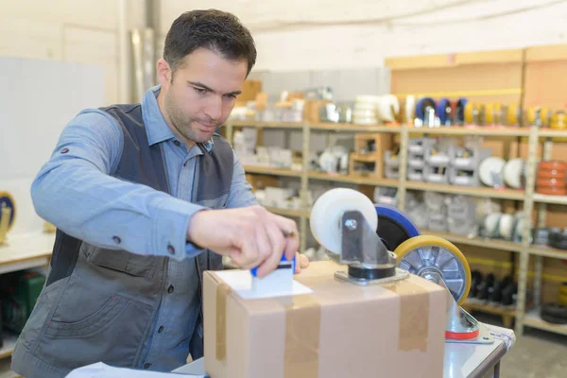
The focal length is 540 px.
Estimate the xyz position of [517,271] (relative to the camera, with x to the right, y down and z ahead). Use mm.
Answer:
(1804, 638, 4195)

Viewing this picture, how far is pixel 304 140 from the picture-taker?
470 cm

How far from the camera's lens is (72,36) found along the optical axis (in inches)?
213

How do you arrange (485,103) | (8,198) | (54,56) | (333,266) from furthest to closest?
(54,56), (485,103), (8,198), (333,266)

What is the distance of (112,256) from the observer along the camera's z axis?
1270mm

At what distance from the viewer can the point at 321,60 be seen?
5.11 metres

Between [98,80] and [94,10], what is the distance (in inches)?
77.6

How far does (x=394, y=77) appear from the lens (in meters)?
4.60

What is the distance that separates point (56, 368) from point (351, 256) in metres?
0.77

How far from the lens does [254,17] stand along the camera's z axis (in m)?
5.50

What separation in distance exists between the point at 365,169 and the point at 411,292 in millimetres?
3522

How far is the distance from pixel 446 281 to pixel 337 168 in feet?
10.4

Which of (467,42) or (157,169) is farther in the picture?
(467,42)

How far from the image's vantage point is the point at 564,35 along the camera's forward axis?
389 cm

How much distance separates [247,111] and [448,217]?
208 centimetres

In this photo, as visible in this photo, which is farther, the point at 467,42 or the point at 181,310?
the point at 467,42

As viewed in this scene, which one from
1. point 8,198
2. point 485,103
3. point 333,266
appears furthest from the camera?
point 485,103

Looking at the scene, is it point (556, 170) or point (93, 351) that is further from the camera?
point (556, 170)

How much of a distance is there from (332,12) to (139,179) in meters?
4.12

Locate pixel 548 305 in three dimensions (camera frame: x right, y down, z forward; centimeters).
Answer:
(186, 82, 381)

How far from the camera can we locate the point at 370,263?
3.45ft

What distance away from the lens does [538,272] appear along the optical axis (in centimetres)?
407

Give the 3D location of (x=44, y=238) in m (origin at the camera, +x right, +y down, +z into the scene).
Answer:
(-1.55, 0.32, 3.54)
